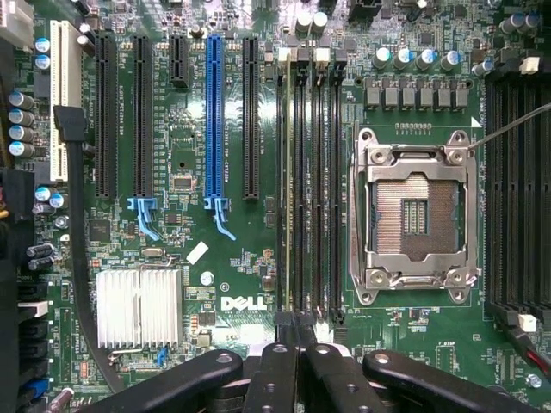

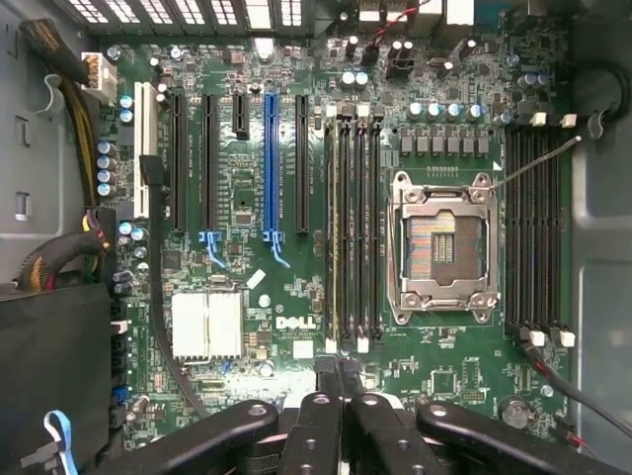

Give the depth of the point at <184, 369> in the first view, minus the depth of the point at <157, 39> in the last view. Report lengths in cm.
-16.9
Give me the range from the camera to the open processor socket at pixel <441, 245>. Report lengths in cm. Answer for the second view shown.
26.4
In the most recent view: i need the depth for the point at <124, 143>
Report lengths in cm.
25.4
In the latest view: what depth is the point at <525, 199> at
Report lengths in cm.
26.4
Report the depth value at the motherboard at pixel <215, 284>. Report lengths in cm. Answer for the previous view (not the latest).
19.6
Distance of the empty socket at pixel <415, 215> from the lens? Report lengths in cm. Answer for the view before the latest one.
19.8
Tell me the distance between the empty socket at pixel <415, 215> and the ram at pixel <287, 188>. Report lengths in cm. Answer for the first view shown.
7.7
